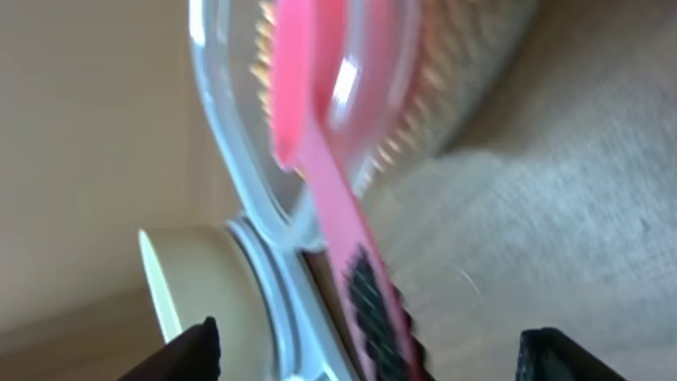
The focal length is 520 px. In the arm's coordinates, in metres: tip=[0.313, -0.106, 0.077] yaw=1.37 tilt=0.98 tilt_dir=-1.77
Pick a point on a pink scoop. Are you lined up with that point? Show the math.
Pink scoop: pixel (309, 148)
Going straight down, the gripper lands at: (378, 350)
Gap right in the picture ≈ -0.057 m
Gap up in the picture ≈ 0.017 m
Picture right, in the arm's axes = (cos(yaw), sin(yaw)) = (cos(1.37), sin(1.37)) = (0.199, 0.980)
Picture up, in the arm's axes = (-sin(yaw), cos(yaw)) = (-0.980, 0.199)
Move = gap right · picture right + gap up · picture up = -0.057 · (0.199, 0.980) + 0.017 · (-0.980, 0.199) = (-0.028, -0.052) m
Target = tip + move = (0.313, -0.106) + (-0.028, -0.052) = (0.285, -0.158) m
Distance to move = √((-0.028)² + (-0.052)²) = 0.059 m
Lined up (within 0.02 m)? 0.059 ≥ 0.02, so no
